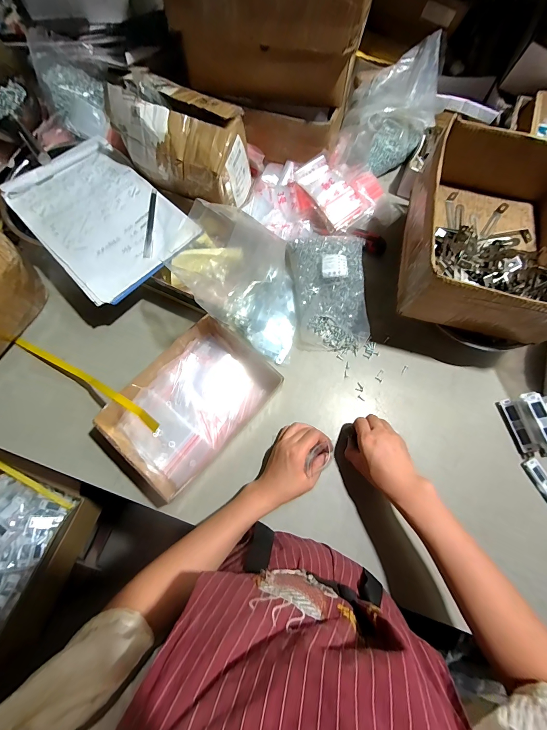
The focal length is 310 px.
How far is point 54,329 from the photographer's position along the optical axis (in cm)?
58.1

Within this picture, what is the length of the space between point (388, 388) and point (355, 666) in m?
0.423

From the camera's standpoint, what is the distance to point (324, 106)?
23.44 inches

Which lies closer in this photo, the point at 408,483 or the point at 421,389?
the point at 408,483

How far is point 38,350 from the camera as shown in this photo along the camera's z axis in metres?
0.544

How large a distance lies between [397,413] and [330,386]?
129 millimetres

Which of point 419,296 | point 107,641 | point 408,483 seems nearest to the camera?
point 107,641

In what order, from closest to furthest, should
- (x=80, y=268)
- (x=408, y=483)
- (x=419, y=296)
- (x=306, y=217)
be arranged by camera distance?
(x=408, y=483)
(x=419, y=296)
(x=80, y=268)
(x=306, y=217)

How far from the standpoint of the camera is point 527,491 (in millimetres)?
529

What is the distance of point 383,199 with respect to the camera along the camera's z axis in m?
0.674

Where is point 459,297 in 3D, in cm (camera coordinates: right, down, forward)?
(26.4, -9.6, 44.1)

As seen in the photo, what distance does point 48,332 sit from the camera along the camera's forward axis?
579mm

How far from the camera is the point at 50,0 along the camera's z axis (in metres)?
0.604

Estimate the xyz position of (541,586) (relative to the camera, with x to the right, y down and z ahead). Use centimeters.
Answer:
(42.4, 34.9, 49.0)

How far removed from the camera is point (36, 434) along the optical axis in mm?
526

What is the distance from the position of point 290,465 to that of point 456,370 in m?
0.361

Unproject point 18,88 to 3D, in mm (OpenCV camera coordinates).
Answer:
(-516, -558, 627)

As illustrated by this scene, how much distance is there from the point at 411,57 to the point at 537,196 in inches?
14.68

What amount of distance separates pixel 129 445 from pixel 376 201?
0.674 m

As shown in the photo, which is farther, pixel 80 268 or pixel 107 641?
pixel 80 268

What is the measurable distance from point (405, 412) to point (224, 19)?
2.266 ft

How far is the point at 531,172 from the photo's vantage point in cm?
54.5

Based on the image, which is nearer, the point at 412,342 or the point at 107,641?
the point at 107,641
